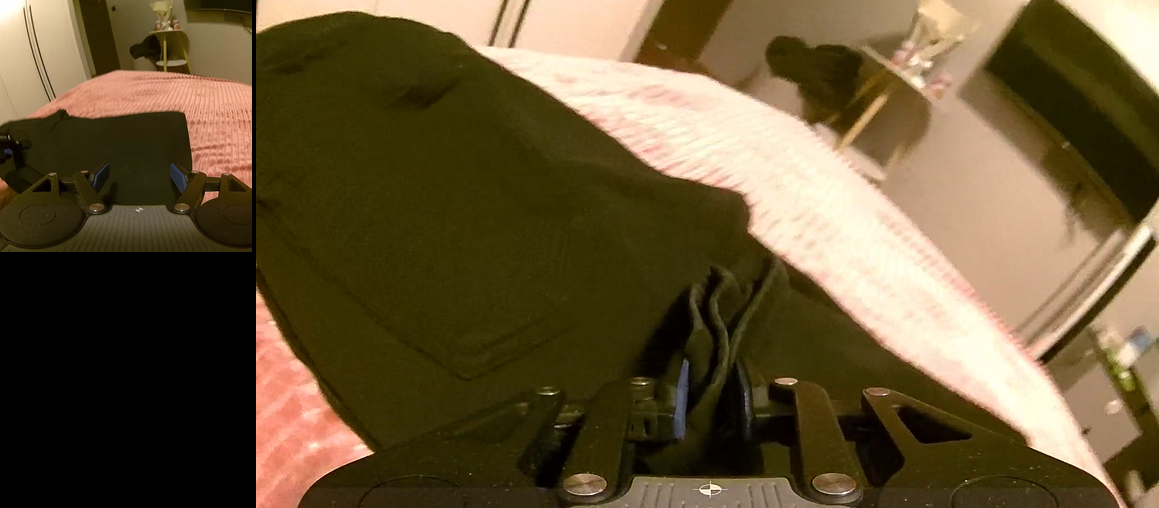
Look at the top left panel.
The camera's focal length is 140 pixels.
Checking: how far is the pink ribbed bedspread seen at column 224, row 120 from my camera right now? Estimated at 25.3 cm.
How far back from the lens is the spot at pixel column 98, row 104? Estimated at 44.8 cm.
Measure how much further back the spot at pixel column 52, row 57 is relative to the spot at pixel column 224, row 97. About 89.8 cm.
